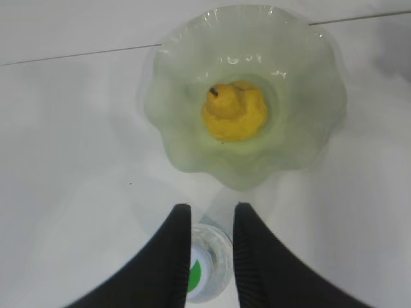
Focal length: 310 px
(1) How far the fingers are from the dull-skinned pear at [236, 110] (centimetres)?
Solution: 21.5
